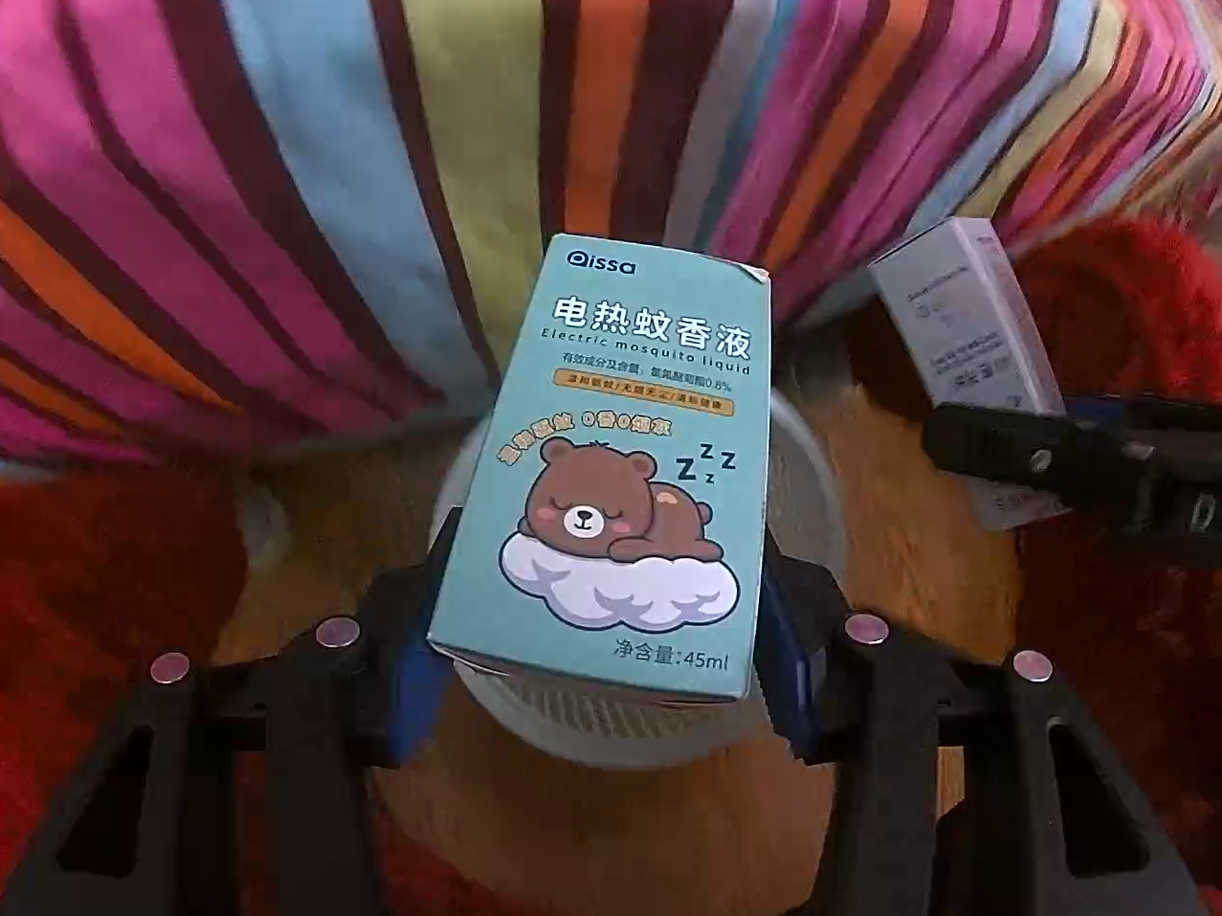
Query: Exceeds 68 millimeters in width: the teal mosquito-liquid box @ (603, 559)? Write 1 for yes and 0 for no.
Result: 0
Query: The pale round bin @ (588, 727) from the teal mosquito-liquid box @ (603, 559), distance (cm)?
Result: About 28.8 centimeters.
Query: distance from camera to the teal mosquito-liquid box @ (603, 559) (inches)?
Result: About 3.3 inches.
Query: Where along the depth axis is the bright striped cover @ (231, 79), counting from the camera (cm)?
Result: About 9.8 centimeters.
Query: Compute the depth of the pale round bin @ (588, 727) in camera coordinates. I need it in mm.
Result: About 307 millimeters.
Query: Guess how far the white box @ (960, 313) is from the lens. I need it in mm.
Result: About 131 millimeters.
